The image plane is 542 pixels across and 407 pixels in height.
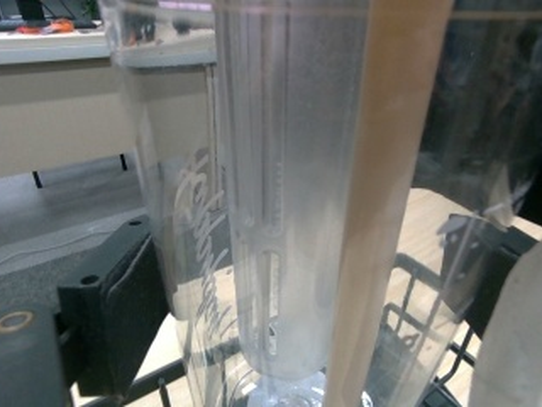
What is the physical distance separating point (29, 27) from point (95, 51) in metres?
0.28

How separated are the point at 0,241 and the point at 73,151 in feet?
1.68

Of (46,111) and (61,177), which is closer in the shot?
(46,111)

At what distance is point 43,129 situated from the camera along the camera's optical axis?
129.4 centimetres

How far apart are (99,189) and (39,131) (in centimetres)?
63.4

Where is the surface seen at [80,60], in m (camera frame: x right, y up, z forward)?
(-0.644, 0.485, 1.252)

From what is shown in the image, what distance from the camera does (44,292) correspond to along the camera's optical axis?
1.25 m

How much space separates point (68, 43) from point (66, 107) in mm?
219

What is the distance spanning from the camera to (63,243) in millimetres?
1498

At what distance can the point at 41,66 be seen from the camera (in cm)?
120.6

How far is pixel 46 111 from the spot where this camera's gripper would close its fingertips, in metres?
1.44

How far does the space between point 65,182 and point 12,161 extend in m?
0.68

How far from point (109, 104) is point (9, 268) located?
2.312 ft

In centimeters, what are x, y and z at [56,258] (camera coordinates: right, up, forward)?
(-81.6, -21.0, 141.3)

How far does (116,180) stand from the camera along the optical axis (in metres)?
1.98

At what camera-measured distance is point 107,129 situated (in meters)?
1.40

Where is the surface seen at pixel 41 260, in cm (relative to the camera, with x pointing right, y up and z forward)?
(-86.5, -21.4, 139.9)

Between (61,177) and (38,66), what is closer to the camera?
(38,66)

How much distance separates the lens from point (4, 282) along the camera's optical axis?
1295 millimetres

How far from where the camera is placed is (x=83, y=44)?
3.974 ft

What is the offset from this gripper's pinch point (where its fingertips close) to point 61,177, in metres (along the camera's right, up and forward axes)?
(-1.133, 0.149, 1.877)

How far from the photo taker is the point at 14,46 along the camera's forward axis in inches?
44.24
